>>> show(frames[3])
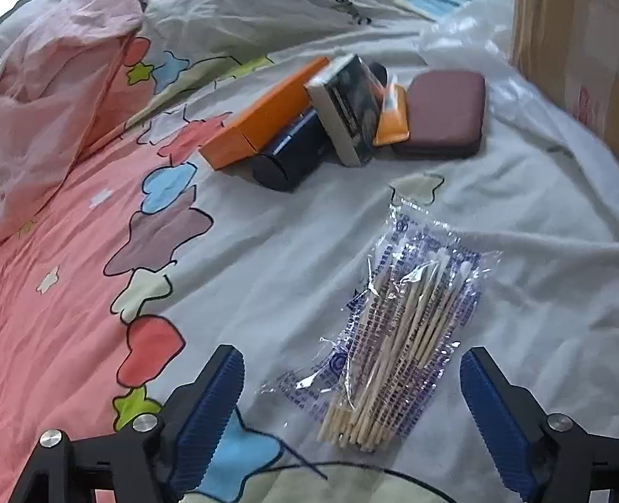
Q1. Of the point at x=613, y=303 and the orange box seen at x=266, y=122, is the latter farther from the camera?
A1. yes

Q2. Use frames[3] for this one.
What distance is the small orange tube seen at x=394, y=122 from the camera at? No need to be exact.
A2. 22cm

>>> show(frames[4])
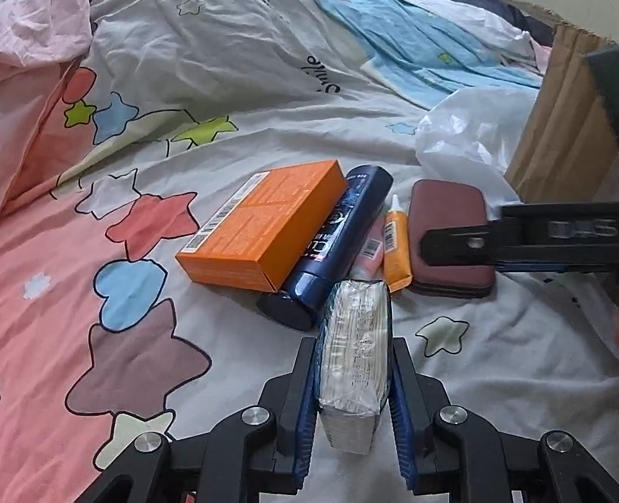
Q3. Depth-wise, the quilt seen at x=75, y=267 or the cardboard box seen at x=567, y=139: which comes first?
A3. the cardboard box

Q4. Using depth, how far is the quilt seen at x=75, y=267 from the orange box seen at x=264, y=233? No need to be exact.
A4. 17cm

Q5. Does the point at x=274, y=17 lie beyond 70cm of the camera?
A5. no

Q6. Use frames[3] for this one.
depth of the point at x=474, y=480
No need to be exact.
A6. 11cm

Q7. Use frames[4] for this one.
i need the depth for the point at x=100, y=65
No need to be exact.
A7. 31cm

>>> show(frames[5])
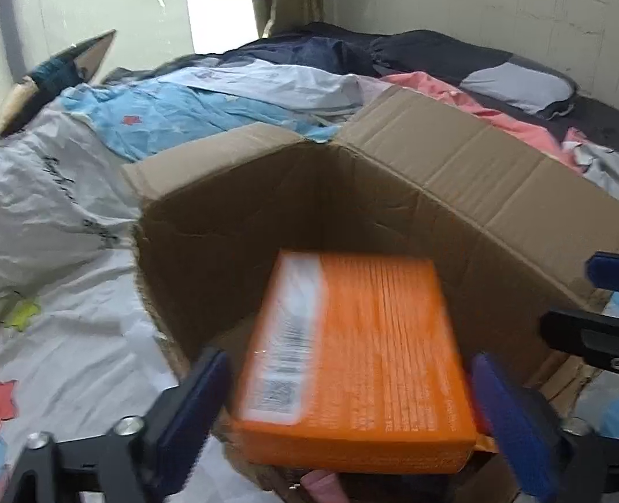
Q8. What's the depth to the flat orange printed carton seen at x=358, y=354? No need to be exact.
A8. 10cm

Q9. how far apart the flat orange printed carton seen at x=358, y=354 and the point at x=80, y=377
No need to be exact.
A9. 35cm

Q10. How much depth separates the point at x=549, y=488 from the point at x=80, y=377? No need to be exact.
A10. 26cm

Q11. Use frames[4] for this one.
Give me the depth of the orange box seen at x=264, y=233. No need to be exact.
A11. 19cm

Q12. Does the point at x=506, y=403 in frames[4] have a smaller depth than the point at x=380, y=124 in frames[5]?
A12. yes

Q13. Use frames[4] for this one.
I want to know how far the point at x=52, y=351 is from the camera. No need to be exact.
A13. 19cm

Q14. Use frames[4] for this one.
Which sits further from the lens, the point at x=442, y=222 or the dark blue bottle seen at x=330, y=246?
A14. the point at x=442, y=222

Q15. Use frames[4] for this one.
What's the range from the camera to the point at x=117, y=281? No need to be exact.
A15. 23cm

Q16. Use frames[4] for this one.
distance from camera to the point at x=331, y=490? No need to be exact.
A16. 14cm

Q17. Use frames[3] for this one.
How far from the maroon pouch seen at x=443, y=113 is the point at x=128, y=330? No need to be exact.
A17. 25cm

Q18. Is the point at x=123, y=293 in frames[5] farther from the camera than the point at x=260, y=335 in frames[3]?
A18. yes

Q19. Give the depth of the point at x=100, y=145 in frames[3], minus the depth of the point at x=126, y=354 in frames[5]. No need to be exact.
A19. 7cm

